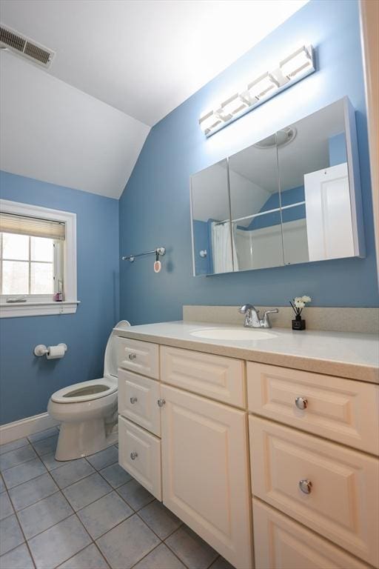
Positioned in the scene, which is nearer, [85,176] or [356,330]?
[356,330]

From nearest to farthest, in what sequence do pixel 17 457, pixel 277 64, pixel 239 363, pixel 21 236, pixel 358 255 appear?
pixel 239 363 → pixel 358 255 → pixel 277 64 → pixel 17 457 → pixel 21 236

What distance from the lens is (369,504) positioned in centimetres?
58

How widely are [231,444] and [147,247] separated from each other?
1.67m

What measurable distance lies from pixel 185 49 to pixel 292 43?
600 millimetres

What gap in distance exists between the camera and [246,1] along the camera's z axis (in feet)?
4.20

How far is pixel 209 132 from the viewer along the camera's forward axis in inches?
65.9

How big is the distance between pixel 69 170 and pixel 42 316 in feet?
4.01

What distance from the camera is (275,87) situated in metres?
1.33

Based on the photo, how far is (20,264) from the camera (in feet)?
6.97

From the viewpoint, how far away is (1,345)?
6.32ft

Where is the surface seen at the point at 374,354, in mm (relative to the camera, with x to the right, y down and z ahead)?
(482, 182, 682)

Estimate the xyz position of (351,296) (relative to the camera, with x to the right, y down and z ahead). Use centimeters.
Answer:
(69, 5, 111)

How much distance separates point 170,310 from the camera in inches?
78.3

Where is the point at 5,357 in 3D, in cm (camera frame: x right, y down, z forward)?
(-136, 54, 194)

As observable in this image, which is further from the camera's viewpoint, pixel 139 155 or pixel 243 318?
pixel 139 155

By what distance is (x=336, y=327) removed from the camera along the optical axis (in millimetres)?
1127

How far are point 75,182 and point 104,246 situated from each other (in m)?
0.60

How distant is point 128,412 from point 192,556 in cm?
62

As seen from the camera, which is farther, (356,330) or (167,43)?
(167,43)

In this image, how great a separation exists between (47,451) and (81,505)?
2.17 ft

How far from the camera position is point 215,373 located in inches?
36.3

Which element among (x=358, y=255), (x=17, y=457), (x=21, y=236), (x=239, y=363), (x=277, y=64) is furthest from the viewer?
(x=21, y=236)
